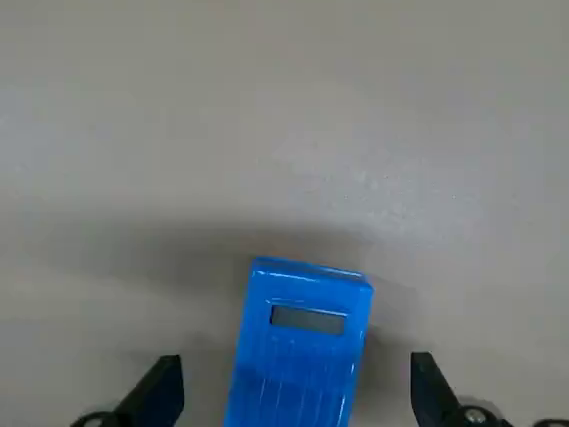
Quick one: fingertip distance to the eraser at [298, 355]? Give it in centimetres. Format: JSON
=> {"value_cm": 0.4}
